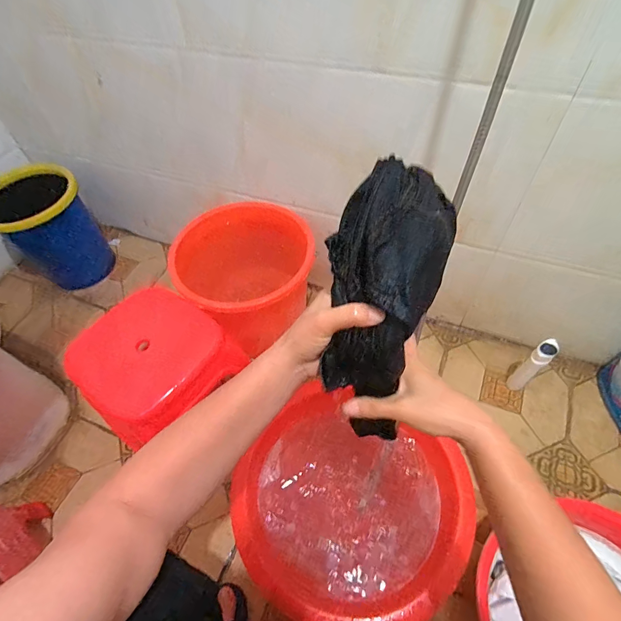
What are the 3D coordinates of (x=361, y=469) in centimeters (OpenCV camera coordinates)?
(10.6, 33.1, 70.9)

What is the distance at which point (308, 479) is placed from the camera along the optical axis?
0.699 metres

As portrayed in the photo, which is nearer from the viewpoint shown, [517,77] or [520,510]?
[520,510]

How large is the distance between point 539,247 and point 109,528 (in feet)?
2.694

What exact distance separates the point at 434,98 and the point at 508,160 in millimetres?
162

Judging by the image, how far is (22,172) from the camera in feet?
3.312

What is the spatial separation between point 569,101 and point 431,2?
24.2 cm

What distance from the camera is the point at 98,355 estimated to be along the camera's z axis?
663 mm

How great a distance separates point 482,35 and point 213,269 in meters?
0.631

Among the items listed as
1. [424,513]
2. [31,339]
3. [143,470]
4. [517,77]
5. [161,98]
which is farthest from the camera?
[31,339]

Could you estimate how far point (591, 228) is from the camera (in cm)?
66.0

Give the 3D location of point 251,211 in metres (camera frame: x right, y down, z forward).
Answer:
(-0.136, -0.224, 0.853)

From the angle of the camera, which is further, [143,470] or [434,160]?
[434,160]

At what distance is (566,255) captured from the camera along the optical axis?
28.08 inches

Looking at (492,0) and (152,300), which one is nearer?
(492,0)

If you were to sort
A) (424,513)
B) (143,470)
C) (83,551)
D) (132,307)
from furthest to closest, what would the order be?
(132,307), (424,513), (143,470), (83,551)

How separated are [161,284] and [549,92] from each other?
1.062m

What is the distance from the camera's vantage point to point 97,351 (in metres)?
0.666

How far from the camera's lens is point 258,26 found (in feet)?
2.075

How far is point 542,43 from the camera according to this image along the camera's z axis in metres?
0.499

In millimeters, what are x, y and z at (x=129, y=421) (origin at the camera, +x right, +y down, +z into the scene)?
(-313, 196, 608)

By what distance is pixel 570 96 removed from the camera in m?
0.530

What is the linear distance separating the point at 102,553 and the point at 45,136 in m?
1.231
